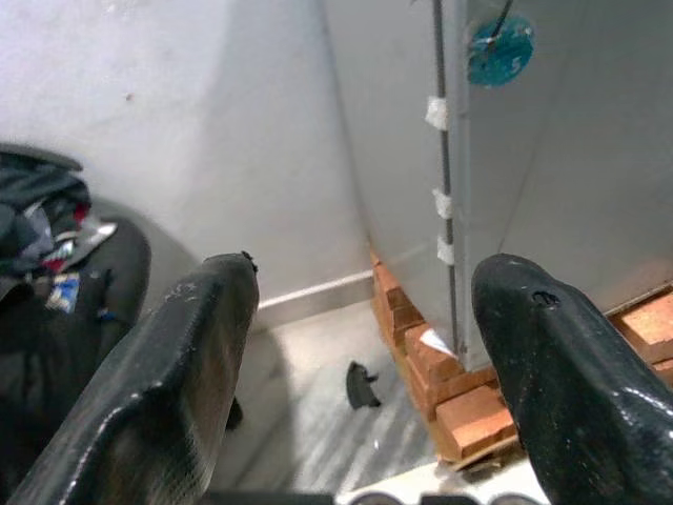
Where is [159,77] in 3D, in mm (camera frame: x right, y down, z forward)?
(-334, -327, 787)

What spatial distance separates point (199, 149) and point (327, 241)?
1.199 ft

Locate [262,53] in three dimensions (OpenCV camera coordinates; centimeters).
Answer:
(-14.6, -38.1, 80.8)

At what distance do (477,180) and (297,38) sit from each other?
1.685 feet

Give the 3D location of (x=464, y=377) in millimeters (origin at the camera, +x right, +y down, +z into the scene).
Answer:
(237, 234, 810)

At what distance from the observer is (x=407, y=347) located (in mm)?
845

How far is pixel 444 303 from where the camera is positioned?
682 millimetres

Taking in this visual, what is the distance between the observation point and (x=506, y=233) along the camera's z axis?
1.796ft

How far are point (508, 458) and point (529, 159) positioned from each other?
0.572 metres

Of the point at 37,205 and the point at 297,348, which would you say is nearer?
the point at 37,205

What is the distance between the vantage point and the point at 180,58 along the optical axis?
77.9 centimetres

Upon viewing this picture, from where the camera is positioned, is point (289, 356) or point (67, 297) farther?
point (289, 356)

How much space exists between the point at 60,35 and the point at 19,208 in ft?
1.005

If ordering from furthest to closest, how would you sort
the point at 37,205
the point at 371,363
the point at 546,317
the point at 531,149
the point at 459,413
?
the point at 371,363 → the point at 459,413 → the point at 37,205 → the point at 531,149 → the point at 546,317

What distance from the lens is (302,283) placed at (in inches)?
43.51

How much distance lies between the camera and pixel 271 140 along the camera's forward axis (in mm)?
894

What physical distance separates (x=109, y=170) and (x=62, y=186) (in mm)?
140

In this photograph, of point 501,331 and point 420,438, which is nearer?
point 501,331

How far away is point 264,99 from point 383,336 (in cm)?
60.6

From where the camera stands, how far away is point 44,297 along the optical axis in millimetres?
553

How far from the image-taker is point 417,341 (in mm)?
801

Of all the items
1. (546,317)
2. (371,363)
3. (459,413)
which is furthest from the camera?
(371,363)

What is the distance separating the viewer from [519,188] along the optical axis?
0.518 meters
